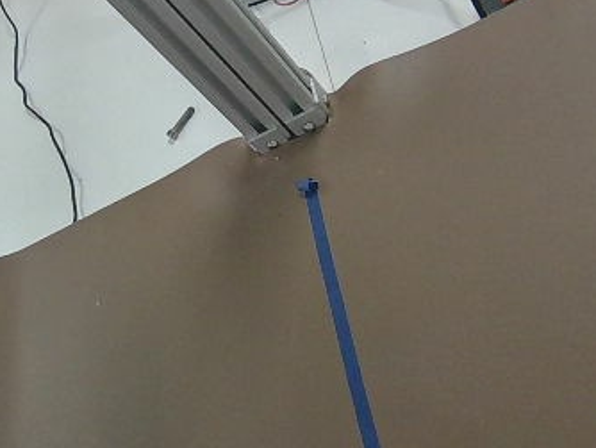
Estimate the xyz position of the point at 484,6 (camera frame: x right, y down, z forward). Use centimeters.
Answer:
(16.5, -19.4, 74.0)

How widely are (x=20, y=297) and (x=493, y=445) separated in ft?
1.459

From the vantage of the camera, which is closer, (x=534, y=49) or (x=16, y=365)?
(x=534, y=49)

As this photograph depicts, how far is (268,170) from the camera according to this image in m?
0.663

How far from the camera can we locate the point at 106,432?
630 mm

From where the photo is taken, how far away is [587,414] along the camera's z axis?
47.7 centimetres

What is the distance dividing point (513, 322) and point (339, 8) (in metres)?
0.445

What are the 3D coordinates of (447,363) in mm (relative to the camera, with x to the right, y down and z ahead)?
(91, 85, 526)

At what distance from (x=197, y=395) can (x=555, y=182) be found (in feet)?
0.944

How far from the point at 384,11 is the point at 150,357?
41.3 centimetres

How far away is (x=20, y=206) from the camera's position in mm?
966

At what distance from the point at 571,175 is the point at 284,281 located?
0.686 ft

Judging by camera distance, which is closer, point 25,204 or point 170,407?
point 170,407

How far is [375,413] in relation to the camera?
1.756 ft

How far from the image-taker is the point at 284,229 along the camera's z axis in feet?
2.073

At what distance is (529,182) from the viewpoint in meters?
0.551

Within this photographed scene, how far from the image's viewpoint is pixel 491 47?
611 mm

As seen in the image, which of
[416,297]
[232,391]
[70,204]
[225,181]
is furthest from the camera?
[70,204]

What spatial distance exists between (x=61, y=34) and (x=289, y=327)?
26.41 inches

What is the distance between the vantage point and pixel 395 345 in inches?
21.59

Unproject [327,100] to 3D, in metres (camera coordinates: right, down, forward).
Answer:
(0.023, -0.098, 0.652)

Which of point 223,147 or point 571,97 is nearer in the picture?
point 571,97

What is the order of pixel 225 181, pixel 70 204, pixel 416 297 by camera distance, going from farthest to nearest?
pixel 70 204
pixel 225 181
pixel 416 297
